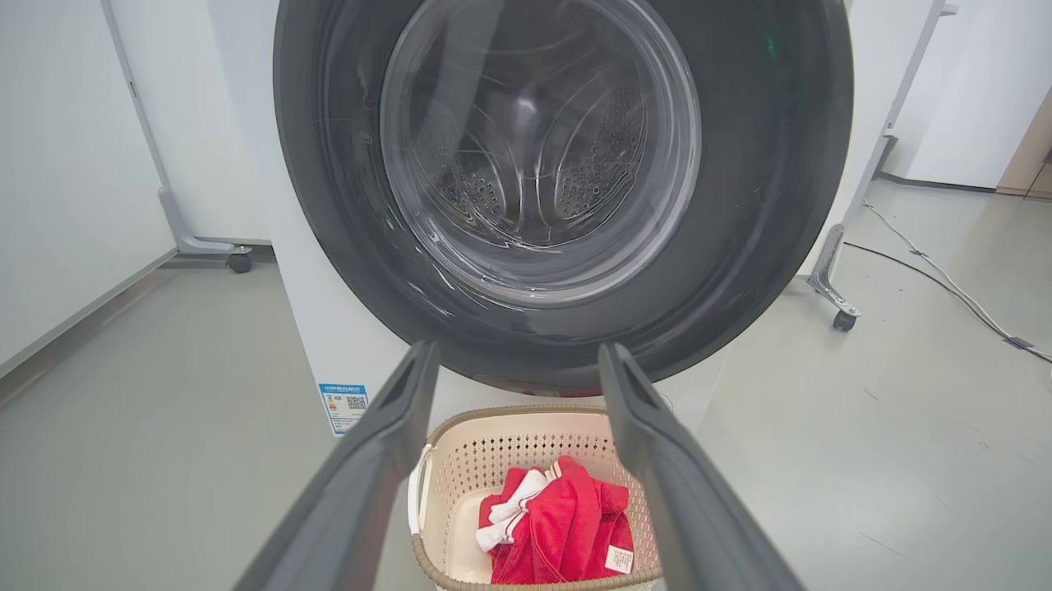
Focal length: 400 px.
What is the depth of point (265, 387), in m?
0.722
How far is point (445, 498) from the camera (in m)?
0.500
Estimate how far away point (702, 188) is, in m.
0.385
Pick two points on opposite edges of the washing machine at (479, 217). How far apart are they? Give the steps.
Real size ≈ 52.3 cm
Opposite edges: (269, 217), (825, 217)
Size in pixels = 825 − 269 = 556 px
